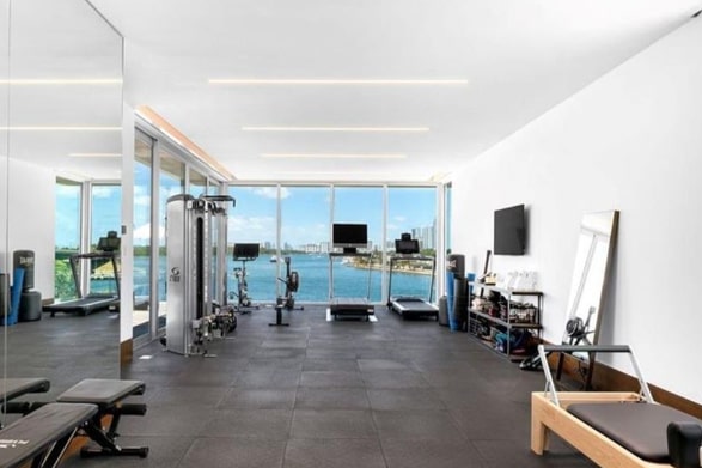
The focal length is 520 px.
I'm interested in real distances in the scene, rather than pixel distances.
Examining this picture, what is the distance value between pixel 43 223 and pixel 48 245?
0.67 feet

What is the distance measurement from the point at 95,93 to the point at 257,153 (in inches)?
215

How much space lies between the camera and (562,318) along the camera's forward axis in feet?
20.7

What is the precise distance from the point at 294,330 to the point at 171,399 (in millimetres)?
4382

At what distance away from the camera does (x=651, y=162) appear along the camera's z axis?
467cm

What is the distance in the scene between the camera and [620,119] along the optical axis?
16.9 feet

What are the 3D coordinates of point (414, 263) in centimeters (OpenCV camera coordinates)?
(155, 76, 1322)

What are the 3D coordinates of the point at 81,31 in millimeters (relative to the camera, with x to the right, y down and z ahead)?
(-2036, -1517, 3828)

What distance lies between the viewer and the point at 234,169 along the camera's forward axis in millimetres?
11397

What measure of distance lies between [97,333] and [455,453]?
15.1 ft

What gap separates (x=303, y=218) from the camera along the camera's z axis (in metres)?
12.7

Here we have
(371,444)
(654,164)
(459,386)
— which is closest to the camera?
(371,444)

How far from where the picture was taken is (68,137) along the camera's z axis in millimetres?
3912

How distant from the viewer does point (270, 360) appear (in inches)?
259

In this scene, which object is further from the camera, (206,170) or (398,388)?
(206,170)

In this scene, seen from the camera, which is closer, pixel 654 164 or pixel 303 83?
pixel 654 164

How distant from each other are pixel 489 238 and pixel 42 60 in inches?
294

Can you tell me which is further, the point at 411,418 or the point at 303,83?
the point at 303,83

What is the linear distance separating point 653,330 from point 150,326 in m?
6.72

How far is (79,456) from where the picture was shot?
347cm

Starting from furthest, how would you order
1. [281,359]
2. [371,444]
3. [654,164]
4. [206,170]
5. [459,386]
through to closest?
[206,170], [281,359], [459,386], [654,164], [371,444]

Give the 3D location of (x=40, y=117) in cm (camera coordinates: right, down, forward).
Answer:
(-214, -79, 347)

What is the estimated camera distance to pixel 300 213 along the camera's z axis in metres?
12.6
